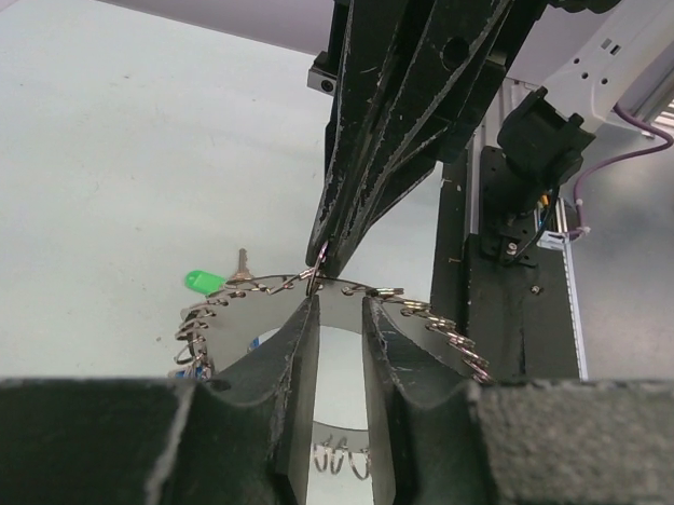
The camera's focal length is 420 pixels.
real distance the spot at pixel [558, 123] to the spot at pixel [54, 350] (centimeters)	52
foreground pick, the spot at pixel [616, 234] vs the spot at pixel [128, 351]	spot at pixel [128, 351]
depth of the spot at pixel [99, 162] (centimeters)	50
